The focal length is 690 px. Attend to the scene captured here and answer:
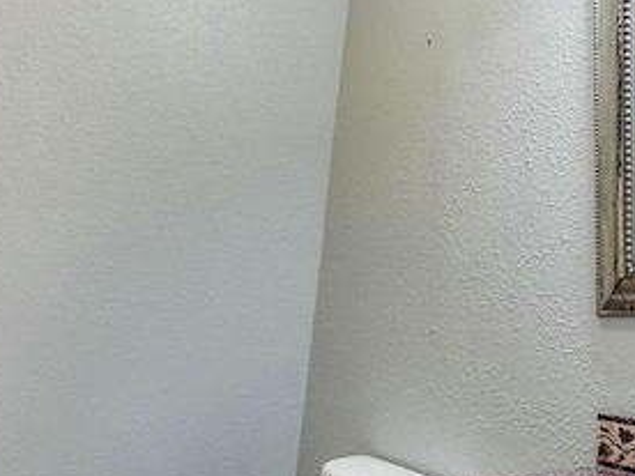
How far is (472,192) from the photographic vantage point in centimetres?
170

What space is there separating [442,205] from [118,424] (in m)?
1.16

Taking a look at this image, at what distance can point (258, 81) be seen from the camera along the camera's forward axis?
2178 millimetres

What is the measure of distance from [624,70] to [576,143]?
0.16m

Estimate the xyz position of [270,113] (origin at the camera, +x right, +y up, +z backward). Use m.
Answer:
(-0.15, 0.37, -2.21)

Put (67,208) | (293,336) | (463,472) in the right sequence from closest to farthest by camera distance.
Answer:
(463,472) → (67,208) → (293,336)

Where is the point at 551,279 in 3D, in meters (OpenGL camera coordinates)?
(0.49, -0.09, -1.49)

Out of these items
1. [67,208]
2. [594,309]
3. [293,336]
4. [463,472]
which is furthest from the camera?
[293,336]

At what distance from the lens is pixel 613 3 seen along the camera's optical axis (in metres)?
1.42

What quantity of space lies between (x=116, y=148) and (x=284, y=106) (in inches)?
21.4

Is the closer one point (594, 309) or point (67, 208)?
point (594, 309)

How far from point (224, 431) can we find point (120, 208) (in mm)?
788

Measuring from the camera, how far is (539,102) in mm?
1554

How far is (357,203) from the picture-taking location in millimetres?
2168

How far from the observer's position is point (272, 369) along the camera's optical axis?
2.30 meters

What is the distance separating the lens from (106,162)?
1997 mm

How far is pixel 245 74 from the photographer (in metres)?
2.15

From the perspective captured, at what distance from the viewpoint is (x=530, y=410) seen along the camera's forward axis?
1495 mm

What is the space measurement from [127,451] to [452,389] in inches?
40.4

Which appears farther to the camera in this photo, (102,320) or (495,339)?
(102,320)

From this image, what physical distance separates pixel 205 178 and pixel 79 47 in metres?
0.50

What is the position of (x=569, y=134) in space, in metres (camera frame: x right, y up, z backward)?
(0.51, 0.20, -1.48)
